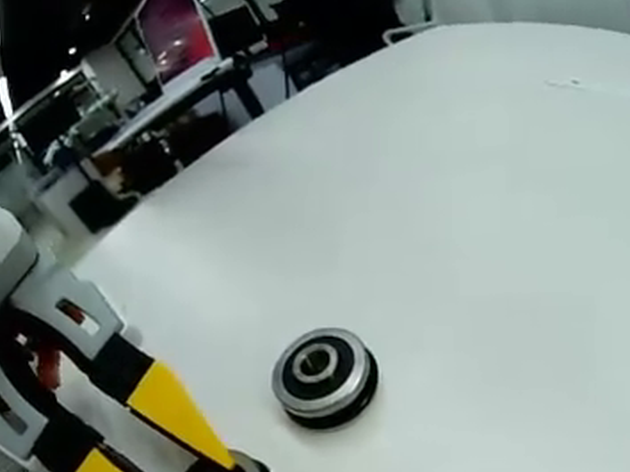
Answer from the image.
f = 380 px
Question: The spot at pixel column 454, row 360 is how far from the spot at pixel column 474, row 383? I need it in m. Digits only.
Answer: 0.015

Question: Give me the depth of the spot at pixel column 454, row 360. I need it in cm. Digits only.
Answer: 14.6

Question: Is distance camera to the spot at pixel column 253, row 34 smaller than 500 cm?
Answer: Yes

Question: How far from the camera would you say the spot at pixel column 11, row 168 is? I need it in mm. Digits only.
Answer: 3508

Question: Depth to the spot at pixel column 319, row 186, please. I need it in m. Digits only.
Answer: 0.324

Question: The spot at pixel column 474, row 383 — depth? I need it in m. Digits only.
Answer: 0.133

